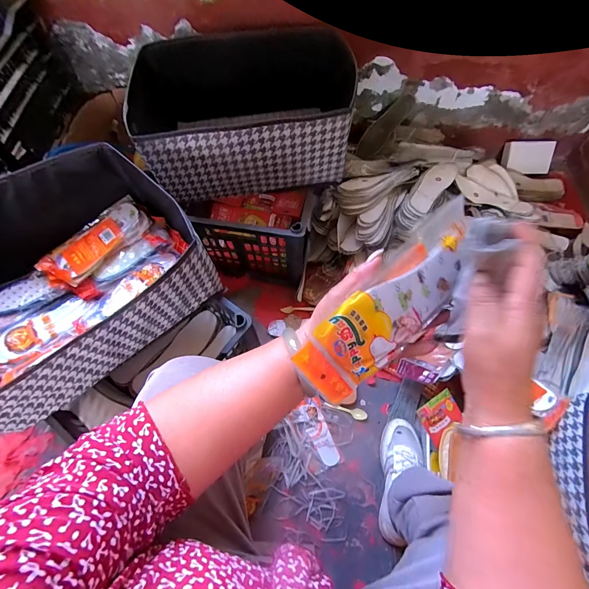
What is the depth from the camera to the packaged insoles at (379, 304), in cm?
29.4
